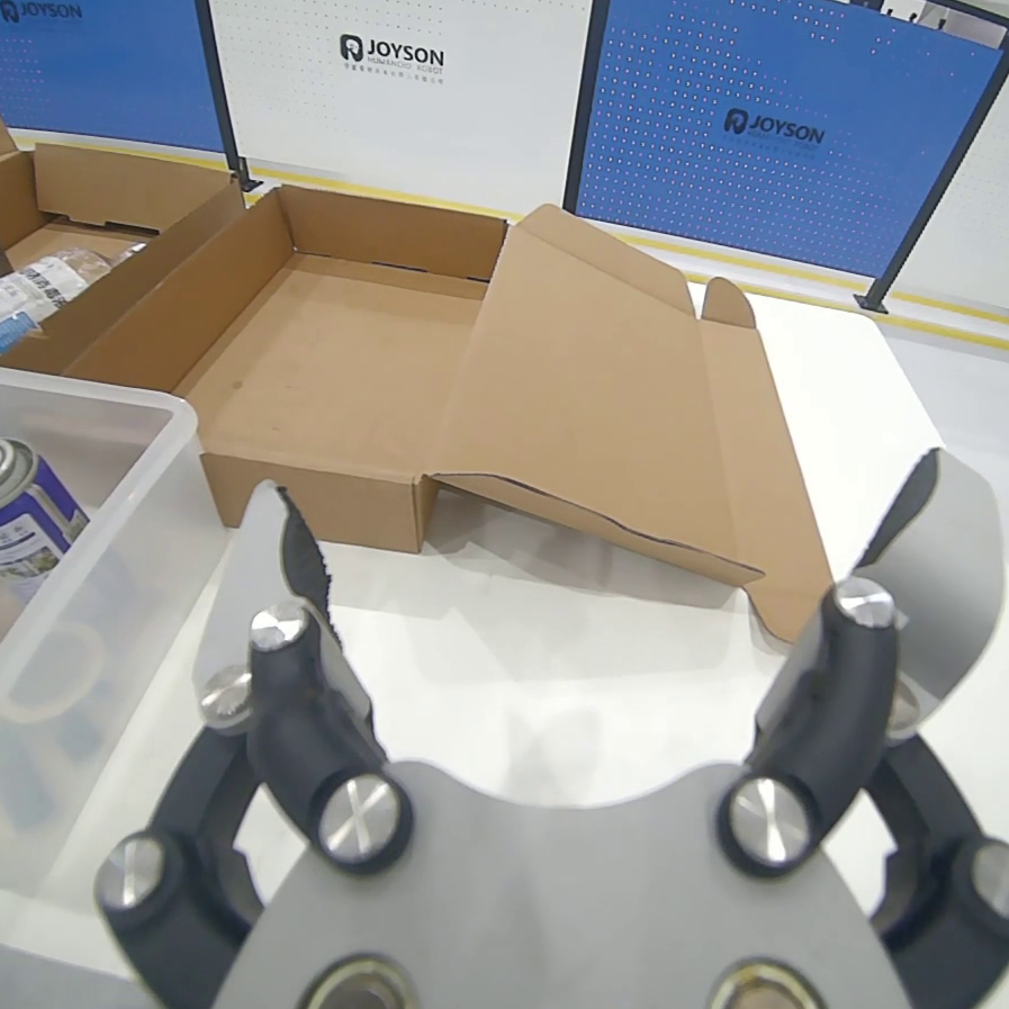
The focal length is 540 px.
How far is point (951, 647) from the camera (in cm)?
7.3
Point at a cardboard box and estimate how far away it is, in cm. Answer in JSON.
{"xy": [344, 350], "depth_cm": 43.2}
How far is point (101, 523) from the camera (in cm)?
19.8
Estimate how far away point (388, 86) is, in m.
2.112
